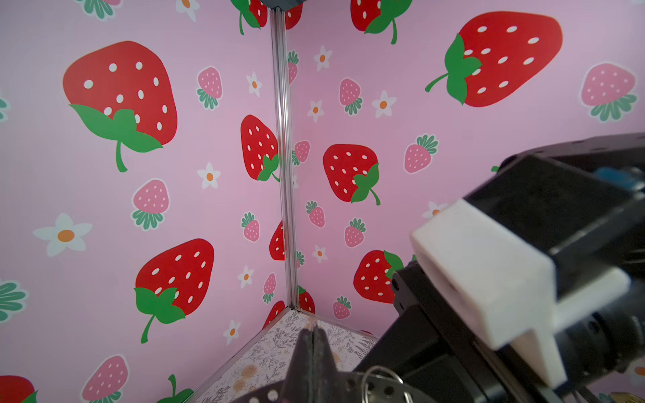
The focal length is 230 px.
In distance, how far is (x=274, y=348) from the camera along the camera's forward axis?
26.48 inches

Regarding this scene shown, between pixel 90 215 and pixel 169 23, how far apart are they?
39.8cm

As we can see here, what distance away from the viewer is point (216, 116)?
581 mm

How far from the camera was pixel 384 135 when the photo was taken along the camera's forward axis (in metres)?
0.617

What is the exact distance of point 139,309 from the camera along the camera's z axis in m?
0.460

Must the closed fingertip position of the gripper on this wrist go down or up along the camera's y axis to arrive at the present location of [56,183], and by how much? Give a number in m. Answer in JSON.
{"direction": "up", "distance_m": 0.094}

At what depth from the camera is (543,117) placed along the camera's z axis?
1.481 ft

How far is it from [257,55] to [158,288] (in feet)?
2.141

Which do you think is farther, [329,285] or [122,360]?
[329,285]

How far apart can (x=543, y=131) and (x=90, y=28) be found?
85.4 cm

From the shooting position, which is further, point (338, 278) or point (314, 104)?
point (338, 278)

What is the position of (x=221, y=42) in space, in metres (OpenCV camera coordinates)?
(-0.235, -0.411, 0.582)

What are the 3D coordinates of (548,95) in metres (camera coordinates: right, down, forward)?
(0.464, -0.215, 0.443)

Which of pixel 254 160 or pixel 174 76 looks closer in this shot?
pixel 174 76

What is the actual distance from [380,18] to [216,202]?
0.612 m

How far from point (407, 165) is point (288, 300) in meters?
0.634

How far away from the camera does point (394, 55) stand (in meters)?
0.569

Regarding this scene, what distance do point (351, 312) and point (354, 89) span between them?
0.668m

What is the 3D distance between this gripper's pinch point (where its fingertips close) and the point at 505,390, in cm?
8.8

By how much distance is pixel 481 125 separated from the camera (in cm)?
50.4

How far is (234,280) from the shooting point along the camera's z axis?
66.3 centimetres

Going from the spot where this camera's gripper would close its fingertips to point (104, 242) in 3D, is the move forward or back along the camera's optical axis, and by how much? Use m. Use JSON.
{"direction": "forward", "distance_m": 0.315}

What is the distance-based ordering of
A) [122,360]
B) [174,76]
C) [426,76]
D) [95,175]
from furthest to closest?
[426,76], [174,76], [122,360], [95,175]

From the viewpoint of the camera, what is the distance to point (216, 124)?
1.912 ft

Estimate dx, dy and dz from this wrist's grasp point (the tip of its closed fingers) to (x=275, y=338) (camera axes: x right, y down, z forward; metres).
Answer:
(-0.116, 0.321, 0.614)

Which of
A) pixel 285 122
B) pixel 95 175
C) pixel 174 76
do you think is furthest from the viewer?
pixel 285 122

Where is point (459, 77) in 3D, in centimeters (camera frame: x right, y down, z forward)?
(33.2, -28.4, 50.8)
